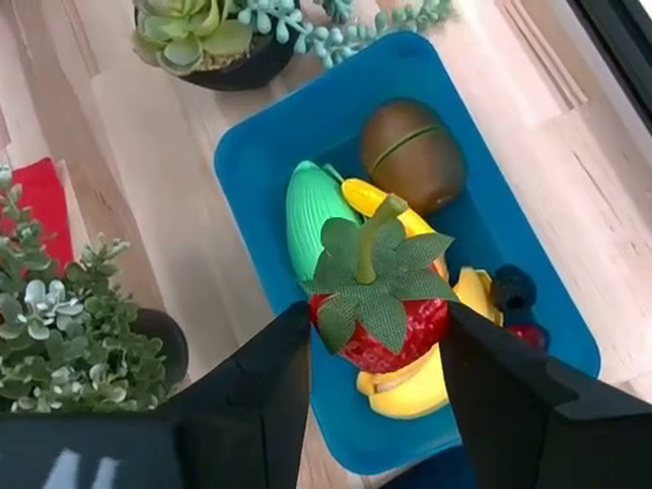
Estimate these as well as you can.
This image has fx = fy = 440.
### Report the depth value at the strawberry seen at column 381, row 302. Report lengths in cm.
~9.3 centimeters

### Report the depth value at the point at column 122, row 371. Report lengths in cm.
~17.1 centimeters

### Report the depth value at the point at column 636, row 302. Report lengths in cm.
~22.9 centimeters

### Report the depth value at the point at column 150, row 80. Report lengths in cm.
~33.9 centimeters

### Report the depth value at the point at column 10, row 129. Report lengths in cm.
~37.6 centimeters

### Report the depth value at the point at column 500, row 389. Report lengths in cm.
~7.1 centimeters

